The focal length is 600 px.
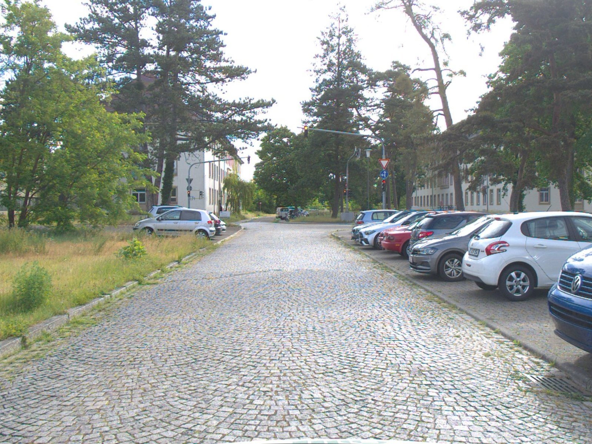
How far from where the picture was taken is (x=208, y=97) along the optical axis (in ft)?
161

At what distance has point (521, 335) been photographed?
7.57m

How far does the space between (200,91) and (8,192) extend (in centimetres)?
2844

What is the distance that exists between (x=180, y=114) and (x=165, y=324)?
142 ft

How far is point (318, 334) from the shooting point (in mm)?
7374

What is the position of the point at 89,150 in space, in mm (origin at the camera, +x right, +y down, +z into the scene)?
(-8843, -2906, 25777)

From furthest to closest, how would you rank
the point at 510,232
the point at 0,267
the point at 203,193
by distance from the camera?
the point at 203,193 → the point at 0,267 → the point at 510,232

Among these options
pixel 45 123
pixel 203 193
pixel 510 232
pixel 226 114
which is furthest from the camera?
pixel 203 193

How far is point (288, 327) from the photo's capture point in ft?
25.2

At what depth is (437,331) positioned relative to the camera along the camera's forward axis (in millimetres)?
7583

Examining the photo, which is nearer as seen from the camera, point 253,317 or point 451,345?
point 451,345

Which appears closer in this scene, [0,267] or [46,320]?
[46,320]

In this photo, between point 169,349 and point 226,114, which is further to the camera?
point 226,114

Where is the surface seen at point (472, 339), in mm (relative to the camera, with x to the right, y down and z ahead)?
(2157, 1367, 7279)

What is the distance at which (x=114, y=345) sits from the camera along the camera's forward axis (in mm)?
6918

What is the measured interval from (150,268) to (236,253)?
22.3 ft

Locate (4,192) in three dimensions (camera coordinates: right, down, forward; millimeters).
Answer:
(-12560, -1204, 25985)

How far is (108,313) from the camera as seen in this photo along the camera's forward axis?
934cm

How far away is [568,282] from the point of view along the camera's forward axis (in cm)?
617

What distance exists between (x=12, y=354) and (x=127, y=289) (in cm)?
501

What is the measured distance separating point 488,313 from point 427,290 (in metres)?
2.95

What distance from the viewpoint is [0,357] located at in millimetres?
6558

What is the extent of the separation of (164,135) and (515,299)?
36553 millimetres
